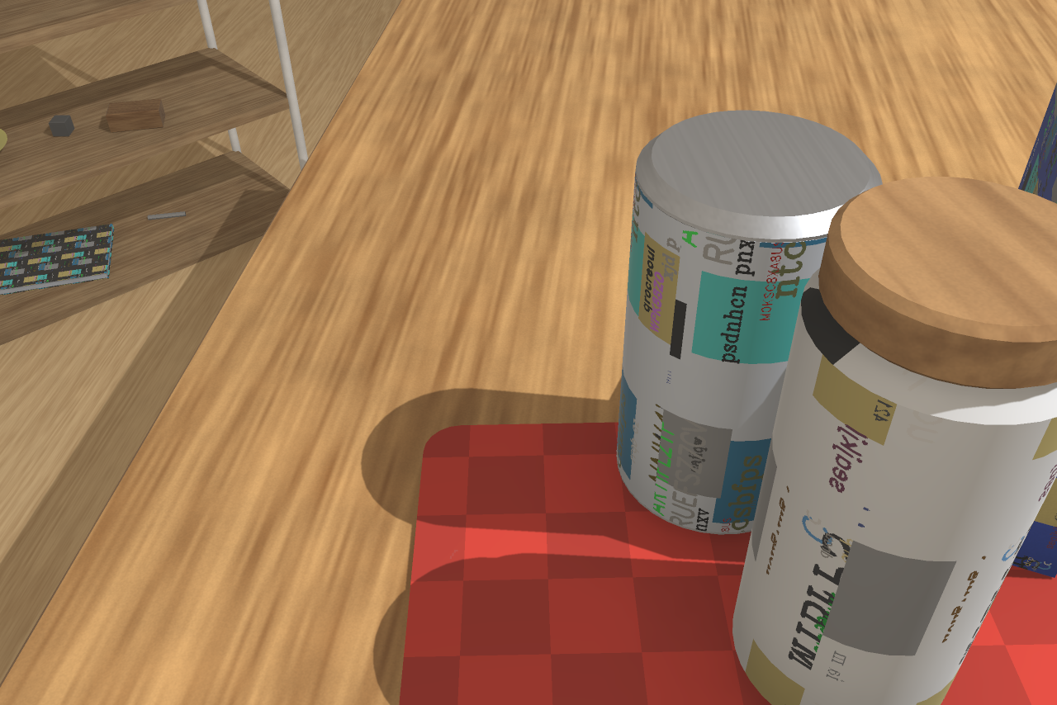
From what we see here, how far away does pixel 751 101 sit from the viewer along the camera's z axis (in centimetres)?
56.2

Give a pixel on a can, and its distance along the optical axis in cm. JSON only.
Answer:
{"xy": [721, 302], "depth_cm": 25.2}

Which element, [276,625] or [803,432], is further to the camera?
[276,625]

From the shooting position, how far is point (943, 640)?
8.91 inches

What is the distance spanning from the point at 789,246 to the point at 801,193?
0.055 feet

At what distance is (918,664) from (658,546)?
9.7cm

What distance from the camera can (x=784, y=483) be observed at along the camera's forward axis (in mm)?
223

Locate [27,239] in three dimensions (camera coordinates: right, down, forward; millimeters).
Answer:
(-846, -190, 1622)

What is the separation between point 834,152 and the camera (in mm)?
262

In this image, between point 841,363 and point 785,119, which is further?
point 785,119

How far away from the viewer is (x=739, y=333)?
0.26 metres

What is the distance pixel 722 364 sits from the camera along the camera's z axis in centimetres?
26.5

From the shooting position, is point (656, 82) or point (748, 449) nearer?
point (748, 449)

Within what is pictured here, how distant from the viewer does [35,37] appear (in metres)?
1.28

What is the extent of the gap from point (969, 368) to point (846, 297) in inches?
1.01

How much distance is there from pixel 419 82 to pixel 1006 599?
435 millimetres

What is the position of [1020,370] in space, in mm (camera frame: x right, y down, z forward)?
(89, 3, 173)

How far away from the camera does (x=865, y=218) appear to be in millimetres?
196
